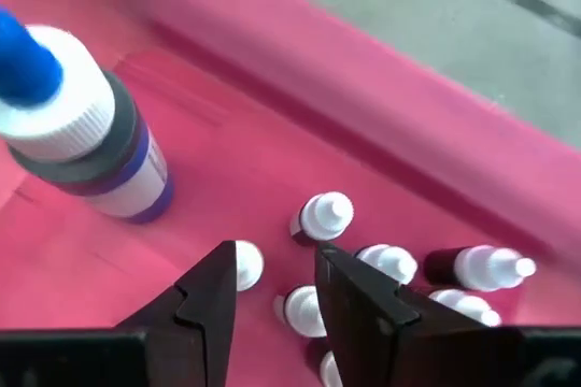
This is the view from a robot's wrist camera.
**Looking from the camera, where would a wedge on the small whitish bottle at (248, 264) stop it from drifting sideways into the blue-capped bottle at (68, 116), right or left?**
Left.

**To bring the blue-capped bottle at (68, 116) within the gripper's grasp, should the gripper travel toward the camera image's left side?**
Yes.

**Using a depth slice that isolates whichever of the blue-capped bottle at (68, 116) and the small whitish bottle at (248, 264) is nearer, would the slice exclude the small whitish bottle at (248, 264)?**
Yes.

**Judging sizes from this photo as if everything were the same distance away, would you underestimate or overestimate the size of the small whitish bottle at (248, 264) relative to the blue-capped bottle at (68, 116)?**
Underestimate.

